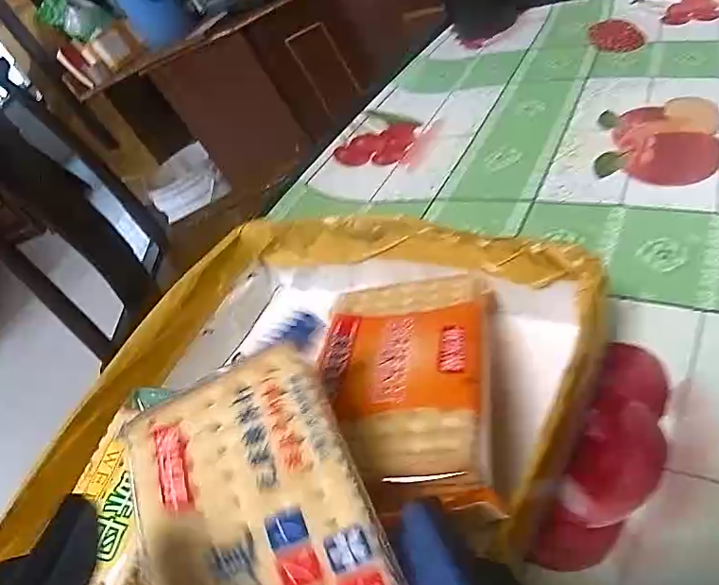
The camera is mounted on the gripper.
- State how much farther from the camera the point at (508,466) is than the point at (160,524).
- around 1.9 inches
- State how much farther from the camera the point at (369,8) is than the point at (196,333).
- around 38.5 inches
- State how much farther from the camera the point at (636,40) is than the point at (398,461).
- around 8.3 inches
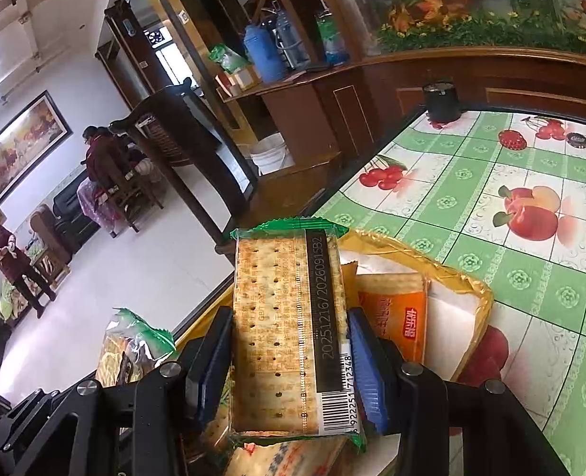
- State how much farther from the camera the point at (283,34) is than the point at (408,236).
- around 39.2 inches
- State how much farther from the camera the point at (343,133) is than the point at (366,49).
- around 10.8 inches
